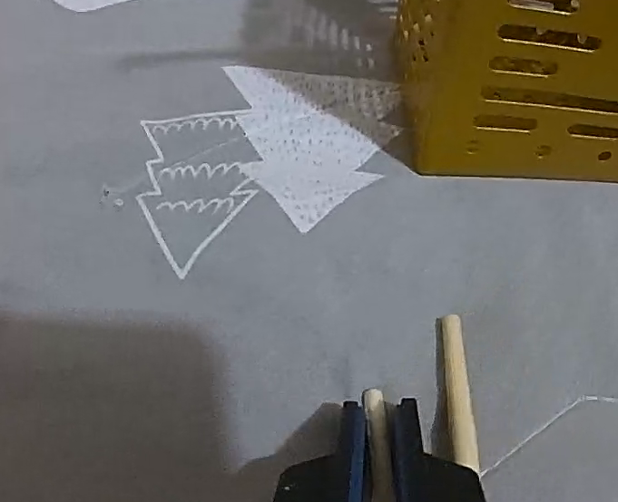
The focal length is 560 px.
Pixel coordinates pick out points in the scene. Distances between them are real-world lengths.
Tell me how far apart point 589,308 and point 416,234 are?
5.3 cm

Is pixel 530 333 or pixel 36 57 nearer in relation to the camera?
pixel 530 333

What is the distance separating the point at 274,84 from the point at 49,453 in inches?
5.38

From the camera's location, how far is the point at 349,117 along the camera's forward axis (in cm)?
18.2

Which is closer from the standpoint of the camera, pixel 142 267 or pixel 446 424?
pixel 446 424

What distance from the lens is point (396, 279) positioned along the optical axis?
0.14 metres

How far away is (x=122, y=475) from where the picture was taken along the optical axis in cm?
11.5

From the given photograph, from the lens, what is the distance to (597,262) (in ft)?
0.49

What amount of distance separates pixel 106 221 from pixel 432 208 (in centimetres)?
9.5

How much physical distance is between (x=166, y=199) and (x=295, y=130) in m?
0.05

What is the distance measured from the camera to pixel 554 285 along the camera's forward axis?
143 millimetres

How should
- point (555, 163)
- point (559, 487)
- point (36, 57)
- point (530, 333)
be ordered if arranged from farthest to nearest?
point (36, 57) → point (555, 163) → point (530, 333) → point (559, 487)

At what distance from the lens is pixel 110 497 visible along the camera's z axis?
0.11 meters

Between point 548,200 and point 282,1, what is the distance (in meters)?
0.14

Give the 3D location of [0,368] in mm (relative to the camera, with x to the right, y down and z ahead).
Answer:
(-82, 29, 129)

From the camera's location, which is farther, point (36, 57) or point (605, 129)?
point (36, 57)

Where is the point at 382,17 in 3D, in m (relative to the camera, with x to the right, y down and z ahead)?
(0.028, -0.097, 0.217)

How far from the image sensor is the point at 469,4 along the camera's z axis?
0.403ft

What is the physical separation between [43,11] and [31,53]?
1.42 inches

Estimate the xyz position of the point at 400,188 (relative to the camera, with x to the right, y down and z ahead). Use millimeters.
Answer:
(27, -19, 164)

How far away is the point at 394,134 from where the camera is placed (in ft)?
0.58

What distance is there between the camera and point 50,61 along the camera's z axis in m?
0.20

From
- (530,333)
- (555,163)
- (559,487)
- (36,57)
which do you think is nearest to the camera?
(559,487)
